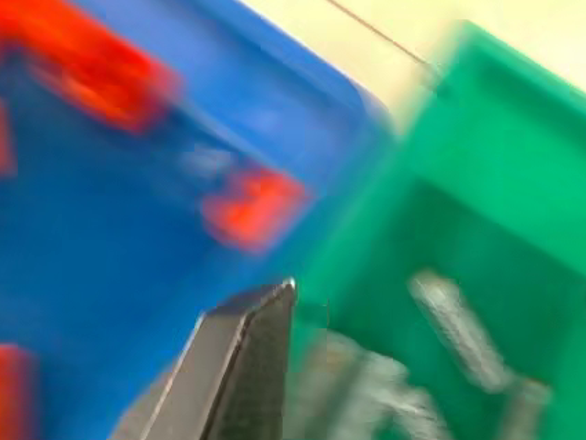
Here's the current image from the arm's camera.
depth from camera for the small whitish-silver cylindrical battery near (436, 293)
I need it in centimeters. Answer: 23.0 cm
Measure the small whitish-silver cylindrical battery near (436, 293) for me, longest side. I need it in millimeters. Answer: 59 mm
